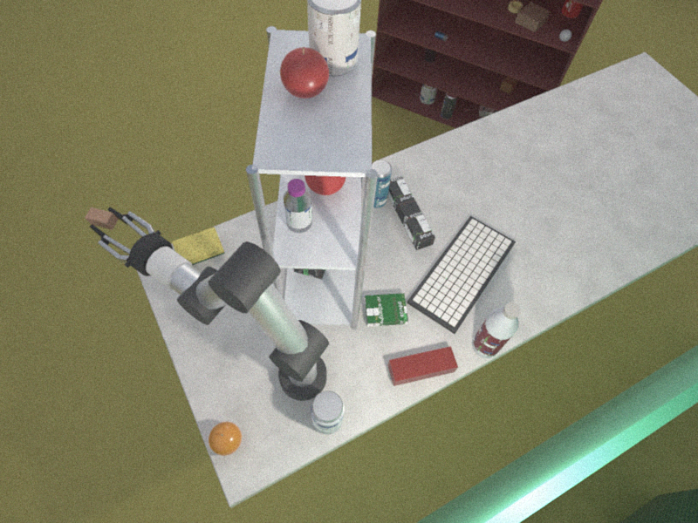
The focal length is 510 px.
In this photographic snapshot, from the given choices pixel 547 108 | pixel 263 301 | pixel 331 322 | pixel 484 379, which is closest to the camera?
pixel 263 301

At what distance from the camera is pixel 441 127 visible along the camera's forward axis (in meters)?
2.402

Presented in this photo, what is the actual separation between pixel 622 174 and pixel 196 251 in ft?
3.774

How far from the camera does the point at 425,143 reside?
1442 millimetres

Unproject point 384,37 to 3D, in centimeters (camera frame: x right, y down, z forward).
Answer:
(15.7, -100.0, 228.4)

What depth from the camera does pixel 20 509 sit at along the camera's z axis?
156.6cm

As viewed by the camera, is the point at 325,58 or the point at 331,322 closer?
the point at 325,58

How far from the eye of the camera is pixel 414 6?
2248 mm

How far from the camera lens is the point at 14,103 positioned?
2380 millimetres

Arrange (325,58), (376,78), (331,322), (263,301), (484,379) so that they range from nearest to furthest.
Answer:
(325,58) < (263,301) < (331,322) < (484,379) < (376,78)

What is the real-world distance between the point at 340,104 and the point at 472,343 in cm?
64.1

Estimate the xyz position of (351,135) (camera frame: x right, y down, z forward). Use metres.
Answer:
(0.003, -0.178, 0.724)

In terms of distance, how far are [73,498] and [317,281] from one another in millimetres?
1102

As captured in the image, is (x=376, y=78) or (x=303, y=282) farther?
(x=376, y=78)

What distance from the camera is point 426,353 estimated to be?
110.1 cm

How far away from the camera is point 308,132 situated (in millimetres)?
723

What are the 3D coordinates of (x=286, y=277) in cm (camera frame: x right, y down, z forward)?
(-14.7, 3.8, 121.0)

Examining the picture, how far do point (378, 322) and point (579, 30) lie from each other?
4.924 feet

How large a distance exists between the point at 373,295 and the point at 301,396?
28.2 centimetres

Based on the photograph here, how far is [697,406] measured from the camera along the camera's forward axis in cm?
179.8

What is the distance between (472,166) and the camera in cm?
140.6

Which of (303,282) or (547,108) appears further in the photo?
(547,108)

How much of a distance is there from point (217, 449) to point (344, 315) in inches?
15.14
